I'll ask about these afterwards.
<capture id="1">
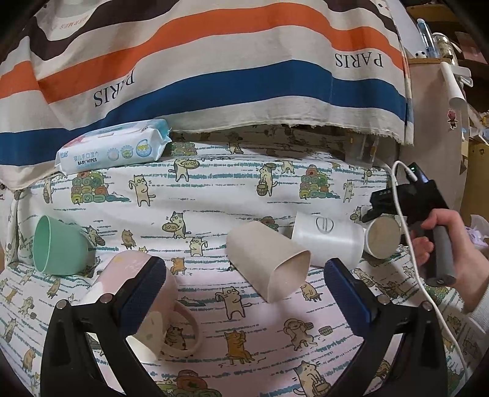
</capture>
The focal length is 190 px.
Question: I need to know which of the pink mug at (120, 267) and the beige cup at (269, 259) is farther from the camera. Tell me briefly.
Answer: The beige cup is more distant.

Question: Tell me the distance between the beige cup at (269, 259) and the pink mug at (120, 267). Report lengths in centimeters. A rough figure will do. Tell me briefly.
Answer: ~15 cm

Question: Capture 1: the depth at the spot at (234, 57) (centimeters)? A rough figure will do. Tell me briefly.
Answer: 25 cm.

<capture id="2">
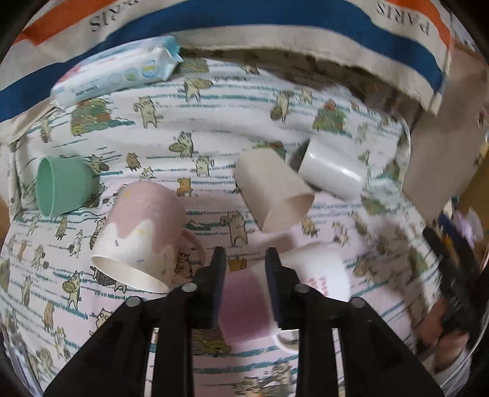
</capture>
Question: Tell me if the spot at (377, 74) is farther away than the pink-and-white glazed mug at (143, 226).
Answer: Yes.

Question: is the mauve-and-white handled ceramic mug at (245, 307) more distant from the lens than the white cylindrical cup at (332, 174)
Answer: No.

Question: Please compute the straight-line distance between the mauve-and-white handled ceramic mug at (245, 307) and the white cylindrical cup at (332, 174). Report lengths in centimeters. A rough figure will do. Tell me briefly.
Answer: They're about 24 cm apart.

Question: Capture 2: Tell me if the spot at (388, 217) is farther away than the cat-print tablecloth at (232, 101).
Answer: Yes.

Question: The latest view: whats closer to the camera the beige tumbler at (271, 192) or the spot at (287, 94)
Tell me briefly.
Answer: The closer one is the beige tumbler at (271, 192).

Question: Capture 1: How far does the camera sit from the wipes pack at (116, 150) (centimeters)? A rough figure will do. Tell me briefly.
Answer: About 22 cm from the camera.

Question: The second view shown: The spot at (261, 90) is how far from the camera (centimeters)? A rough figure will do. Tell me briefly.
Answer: The depth is 23 cm.

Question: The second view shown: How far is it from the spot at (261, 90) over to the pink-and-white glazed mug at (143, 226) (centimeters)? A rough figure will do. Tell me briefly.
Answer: I get 23 cm.

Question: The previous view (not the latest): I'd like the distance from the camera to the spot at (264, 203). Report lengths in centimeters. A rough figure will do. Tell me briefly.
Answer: 31 cm from the camera.

